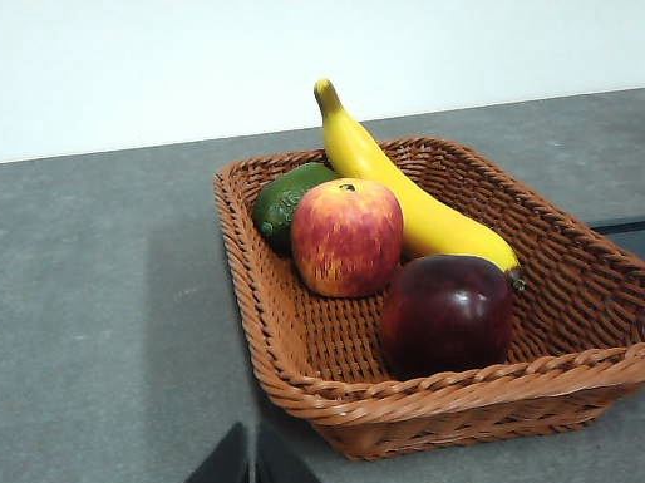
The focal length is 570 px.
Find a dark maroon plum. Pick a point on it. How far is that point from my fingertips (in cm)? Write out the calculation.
Where the fingertips would meet: at (257, 438), depth ≈ 12.3 cm
Dark maroon plum: at (447, 315), depth ≈ 26.1 cm
Forward = object depth − fingertip depth = 26.1 − 12.3 = 13.8 cm
Right of the fingertips ≈ 8.8 cm
Down from the fingertips ≈ -2.3 cm
Straight-line distance = √(forward² + right² + down²) = √(13.8² + 8.8² + (-2.3)²) = 16.5 cm
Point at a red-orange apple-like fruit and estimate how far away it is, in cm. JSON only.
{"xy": [346, 237], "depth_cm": 32.7}
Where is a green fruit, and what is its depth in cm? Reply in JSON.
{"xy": [287, 202], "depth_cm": 38.7}
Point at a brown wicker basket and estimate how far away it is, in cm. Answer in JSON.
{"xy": [432, 407], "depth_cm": 21.0}
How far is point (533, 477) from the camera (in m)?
0.25
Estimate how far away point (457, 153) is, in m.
0.43
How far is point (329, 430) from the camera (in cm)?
24.8
